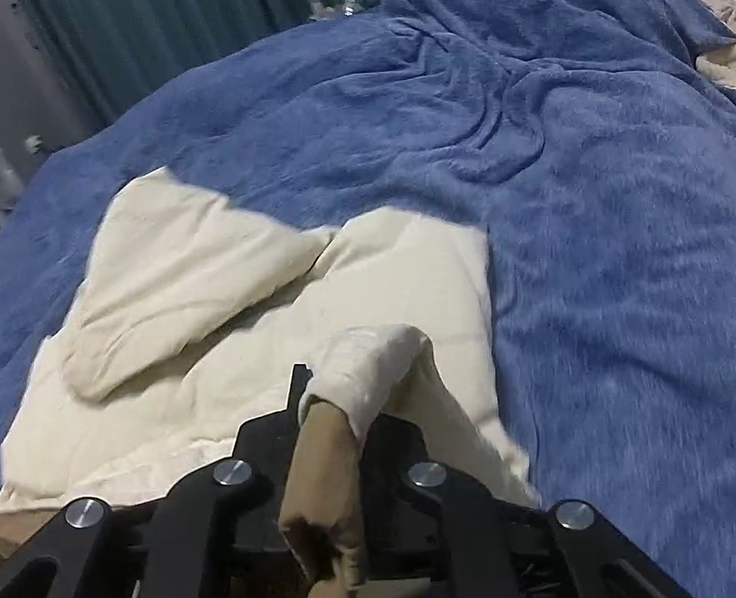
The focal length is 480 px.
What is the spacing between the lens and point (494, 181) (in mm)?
534

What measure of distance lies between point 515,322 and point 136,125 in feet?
2.77

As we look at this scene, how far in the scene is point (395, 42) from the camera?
740mm

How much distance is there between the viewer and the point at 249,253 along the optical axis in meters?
0.45

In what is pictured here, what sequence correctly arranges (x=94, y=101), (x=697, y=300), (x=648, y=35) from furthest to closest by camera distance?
(x=94, y=101)
(x=648, y=35)
(x=697, y=300)

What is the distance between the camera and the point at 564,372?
34.3cm

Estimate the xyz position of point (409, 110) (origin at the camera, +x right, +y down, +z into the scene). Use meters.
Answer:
(0.063, -0.269, 0.648)

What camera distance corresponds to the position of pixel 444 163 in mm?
546

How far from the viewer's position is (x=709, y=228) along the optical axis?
32.7 cm

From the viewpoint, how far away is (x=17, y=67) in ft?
5.75

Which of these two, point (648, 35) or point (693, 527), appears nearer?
point (693, 527)

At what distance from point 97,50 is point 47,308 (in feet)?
6.49

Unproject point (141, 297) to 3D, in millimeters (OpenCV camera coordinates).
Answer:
(-222, 1, 432)

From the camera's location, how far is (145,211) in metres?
0.48

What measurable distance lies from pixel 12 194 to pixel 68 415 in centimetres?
177.1

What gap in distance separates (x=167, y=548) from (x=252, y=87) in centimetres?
86.0

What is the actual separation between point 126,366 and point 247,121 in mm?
514

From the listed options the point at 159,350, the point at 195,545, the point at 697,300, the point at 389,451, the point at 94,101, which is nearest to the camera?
the point at 195,545

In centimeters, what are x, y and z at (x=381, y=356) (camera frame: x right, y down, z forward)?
(0.3, 1.3, 10.8)

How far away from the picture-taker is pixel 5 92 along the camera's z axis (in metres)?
1.69

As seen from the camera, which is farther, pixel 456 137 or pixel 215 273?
pixel 456 137

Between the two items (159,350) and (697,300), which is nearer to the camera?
(697,300)
